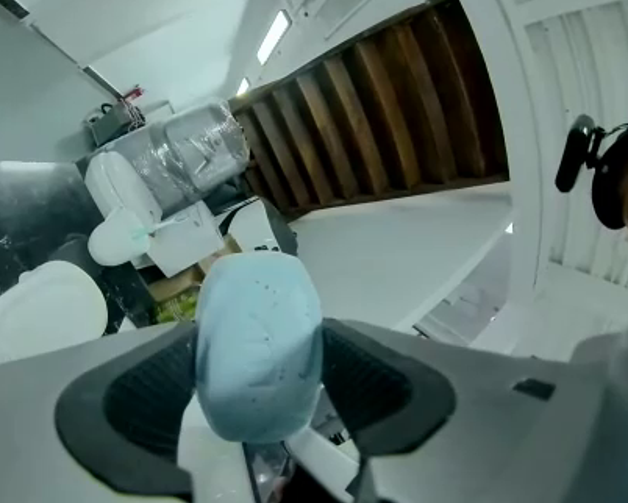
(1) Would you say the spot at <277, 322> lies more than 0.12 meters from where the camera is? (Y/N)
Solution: N
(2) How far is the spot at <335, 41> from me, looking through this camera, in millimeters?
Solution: 1730 millimeters
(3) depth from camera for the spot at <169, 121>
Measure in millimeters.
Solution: 1054 millimeters
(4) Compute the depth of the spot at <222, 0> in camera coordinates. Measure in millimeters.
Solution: 1597 millimeters
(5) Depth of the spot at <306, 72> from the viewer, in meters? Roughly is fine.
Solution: 1.56 meters
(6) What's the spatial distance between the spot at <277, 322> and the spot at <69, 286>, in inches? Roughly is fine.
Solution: 8 inches
